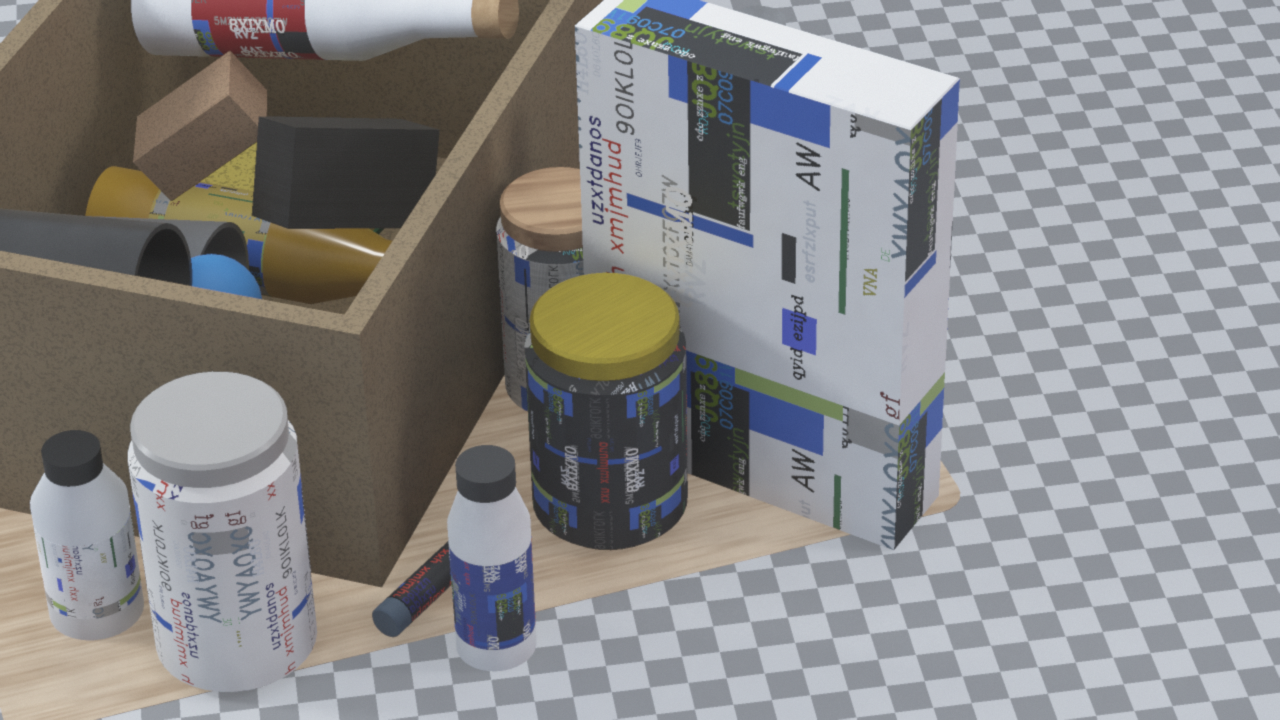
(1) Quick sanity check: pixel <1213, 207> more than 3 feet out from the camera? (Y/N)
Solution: Y
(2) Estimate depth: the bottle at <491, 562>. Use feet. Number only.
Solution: 5.3
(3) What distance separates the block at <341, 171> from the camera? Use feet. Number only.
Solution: 6.0
